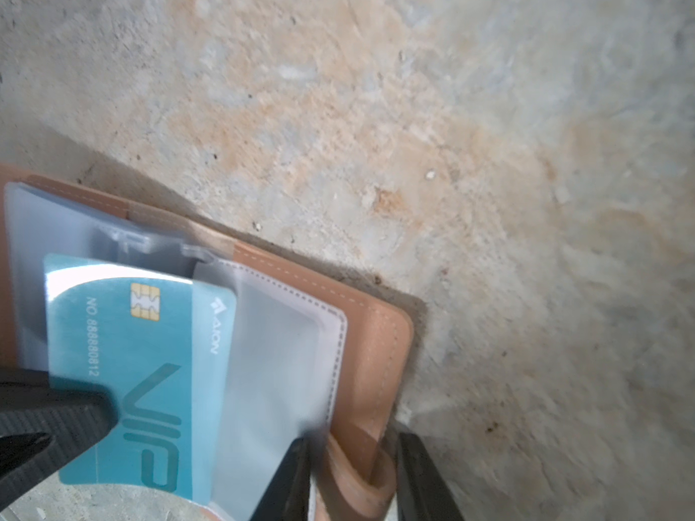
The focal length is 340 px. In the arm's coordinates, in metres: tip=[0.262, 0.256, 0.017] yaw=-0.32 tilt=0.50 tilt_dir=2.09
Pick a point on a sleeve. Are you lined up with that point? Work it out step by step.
Sleeve: at (273, 355)
Going straight down, the gripper lands at: (358, 449)
Gap right in the picture ~ -0.027 m
Gap up in the picture ~ 0.022 m
Picture right, in the arm's axes = (cos(yaw), sin(yaw)) = (cos(-0.32), sin(-0.32)) = (0.949, -0.315)
Picture up, in the arm's axes = (-sin(yaw), cos(yaw)) = (0.315, 0.949)
Move = gap right * picture right + gap up * picture up = -0.027 * (0.949, -0.315) + 0.022 * (0.315, 0.949) = (-0.019, 0.029) m
New position = tip + move = (0.262, 0.256) + (-0.019, 0.029) = (0.243, 0.285) m
Distance to move = sqrt((-0.019)**2 + 0.029**2) = 0.035 m
Lined up (within 0.02 m)? 0.035 >= 0.02, so no
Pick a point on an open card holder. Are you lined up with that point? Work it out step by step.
Open card holder: at (373, 345)
Going straight down, the gripper lands at: (358, 449)
Gap right in the picture ~ 0.004 m
Gap up in the picture ~ 0.029 m
Picture right, in the arm's axes = (cos(yaw), sin(yaw)) = (cos(-0.32), sin(-0.32)) = (0.949, -0.315)
Picture up, in the arm's axes = (-sin(yaw), cos(yaw)) = (0.315, 0.949)
Move = gap right * picture right + gap up * picture up = 0.004 * (0.949, -0.315) + 0.029 * (0.315, 0.949) = (0.013, 0.026) m
New position = tip + move = (0.262, 0.256) + (0.013, 0.026) = (0.275, 0.282) m
Distance to move = sqrt(0.013**2 + 0.026**2) = 0.029 m
Lined up (within 0.02 m)? 0.029 >= 0.02, so no
